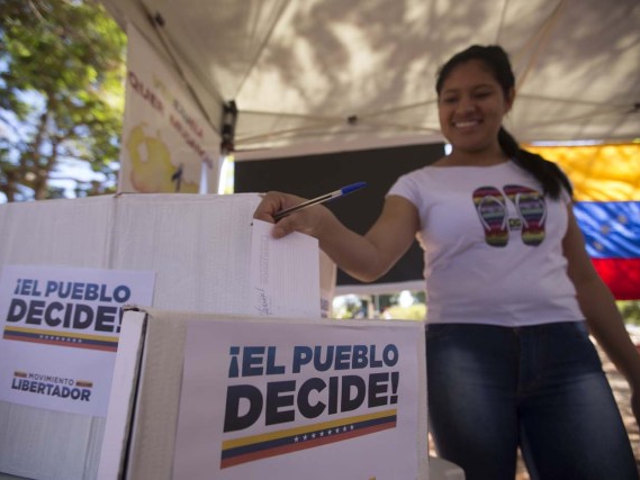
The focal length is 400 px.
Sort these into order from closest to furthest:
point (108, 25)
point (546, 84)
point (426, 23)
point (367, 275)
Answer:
1. point (367, 275)
2. point (426, 23)
3. point (546, 84)
4. point (108, 25)

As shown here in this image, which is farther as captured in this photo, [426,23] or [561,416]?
[426,23]

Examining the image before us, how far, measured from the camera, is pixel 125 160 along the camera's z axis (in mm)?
1187

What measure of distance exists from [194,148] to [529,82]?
1.71 meters

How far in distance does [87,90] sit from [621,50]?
3.65m

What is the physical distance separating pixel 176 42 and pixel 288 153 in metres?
0.81

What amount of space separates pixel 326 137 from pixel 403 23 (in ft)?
2.65

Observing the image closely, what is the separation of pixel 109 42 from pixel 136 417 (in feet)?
12.0

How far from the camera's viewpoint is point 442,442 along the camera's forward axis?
73 cm

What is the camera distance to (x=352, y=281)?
2.09 metres

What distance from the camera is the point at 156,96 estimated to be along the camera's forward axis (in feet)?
4.47

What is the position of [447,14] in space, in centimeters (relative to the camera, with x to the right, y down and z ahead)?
(53, -95, 169)

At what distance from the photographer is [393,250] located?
2.52 ft

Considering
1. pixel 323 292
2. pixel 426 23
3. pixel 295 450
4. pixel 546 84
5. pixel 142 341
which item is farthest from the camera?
pixel 546 84

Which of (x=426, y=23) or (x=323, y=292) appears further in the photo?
(x=426, y=23)

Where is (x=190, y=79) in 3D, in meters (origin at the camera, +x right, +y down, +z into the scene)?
(-0.56, -0.69, 1.69)

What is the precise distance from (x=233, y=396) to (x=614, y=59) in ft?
7.81

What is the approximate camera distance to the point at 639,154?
2.31 m

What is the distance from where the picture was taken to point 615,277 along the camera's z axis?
217cm

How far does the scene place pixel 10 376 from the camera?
45 centimetres

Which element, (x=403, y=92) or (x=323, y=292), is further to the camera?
(x=403, y=92)

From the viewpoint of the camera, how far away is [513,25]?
178 centimetres

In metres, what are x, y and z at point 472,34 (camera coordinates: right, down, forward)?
(0.68, -0.92, 1.81)
